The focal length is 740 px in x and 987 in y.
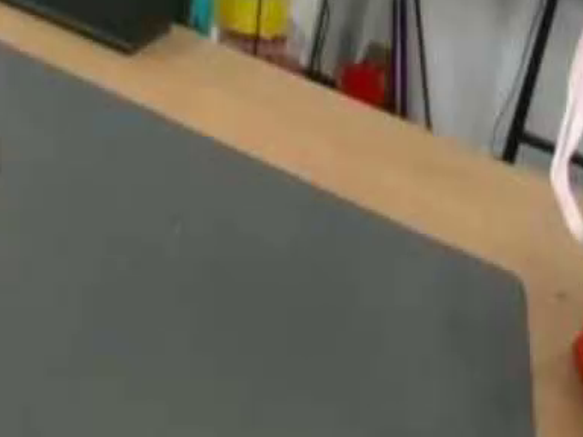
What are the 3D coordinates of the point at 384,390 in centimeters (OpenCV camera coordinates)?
(5.3, 7.6, 45.0)

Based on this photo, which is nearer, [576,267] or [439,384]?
[439,384]

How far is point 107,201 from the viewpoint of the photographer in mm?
510

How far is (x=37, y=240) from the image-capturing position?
0.451 meters

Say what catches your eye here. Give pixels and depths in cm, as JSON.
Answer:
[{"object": "mat", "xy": [119, 287], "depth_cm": 44.3}]

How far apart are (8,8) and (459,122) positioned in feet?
8.646

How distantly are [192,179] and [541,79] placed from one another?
8.776ft

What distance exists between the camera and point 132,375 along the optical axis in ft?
1.293

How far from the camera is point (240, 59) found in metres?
0.804

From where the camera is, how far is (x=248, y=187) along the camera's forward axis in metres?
0.585

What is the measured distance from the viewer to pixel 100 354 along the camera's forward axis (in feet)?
1.306

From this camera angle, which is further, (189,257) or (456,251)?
(456,251)

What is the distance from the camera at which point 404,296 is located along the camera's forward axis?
53.2 centimetres

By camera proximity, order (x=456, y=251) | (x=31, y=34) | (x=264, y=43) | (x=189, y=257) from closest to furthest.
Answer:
(x=189, y=257), (x=456, y=251), (x=31, y=34), (x=264, y=43)

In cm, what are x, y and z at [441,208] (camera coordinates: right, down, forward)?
(12.8, -0.8, 66.0)

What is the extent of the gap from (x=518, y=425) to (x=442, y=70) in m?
2.807

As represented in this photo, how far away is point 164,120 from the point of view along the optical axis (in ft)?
2.046

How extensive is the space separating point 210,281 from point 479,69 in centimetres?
282.0
